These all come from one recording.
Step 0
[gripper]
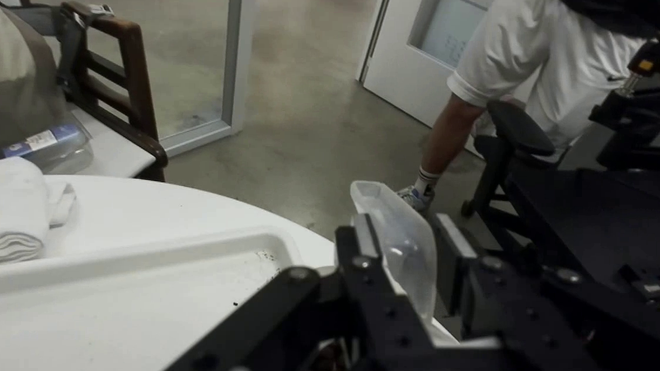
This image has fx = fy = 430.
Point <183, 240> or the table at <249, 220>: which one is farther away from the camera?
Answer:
The table at <249, 220>
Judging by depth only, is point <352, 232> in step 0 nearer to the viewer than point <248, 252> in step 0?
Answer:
Yes
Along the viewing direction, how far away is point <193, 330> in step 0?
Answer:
0.399 m
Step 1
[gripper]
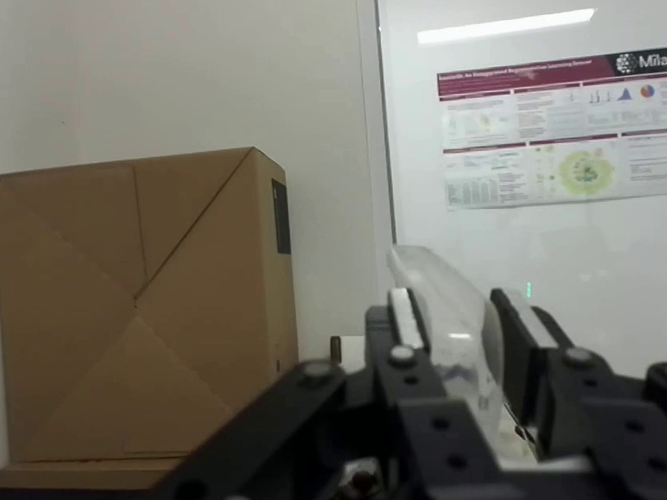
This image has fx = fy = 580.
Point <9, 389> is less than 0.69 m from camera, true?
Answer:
No
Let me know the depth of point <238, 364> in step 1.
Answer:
1.003 m
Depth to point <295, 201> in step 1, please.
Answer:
1.169 m
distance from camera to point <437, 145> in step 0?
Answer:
1.391 m
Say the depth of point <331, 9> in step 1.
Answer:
1.156 m
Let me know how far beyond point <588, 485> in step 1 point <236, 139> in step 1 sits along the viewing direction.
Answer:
1.086 m
